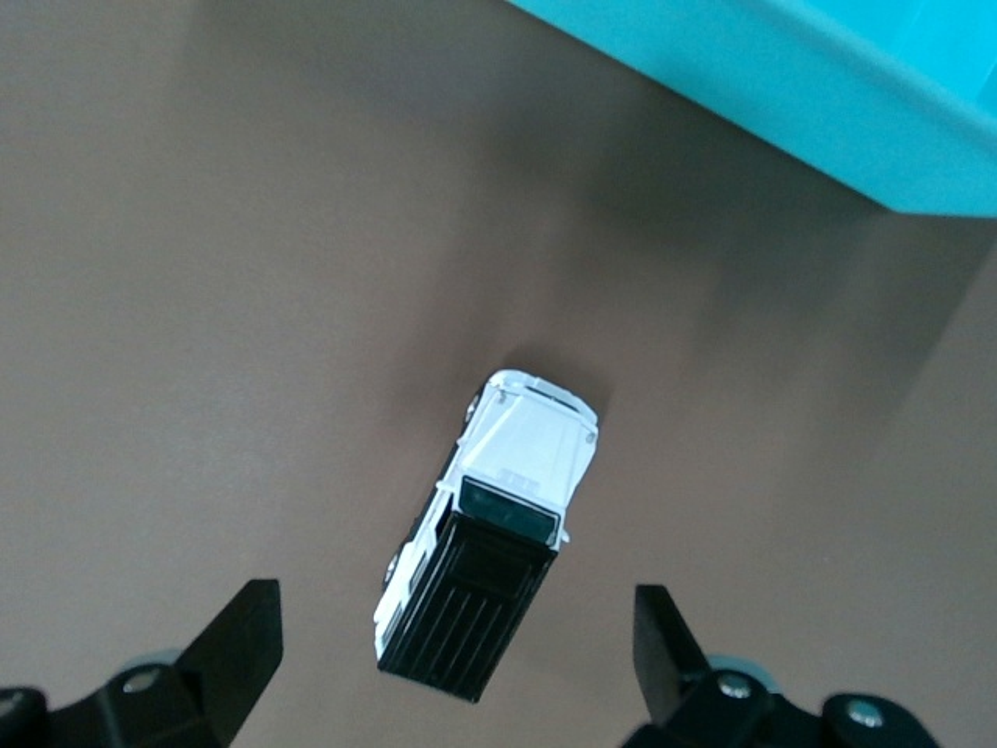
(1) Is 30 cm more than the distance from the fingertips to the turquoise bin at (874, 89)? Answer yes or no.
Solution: yes
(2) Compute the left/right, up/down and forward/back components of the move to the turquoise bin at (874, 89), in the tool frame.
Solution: right 10.9 cm, up 13.5 cm, forward 0.8 cm
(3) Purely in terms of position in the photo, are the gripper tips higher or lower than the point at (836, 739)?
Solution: higher
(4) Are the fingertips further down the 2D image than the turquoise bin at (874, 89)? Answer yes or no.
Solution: yes
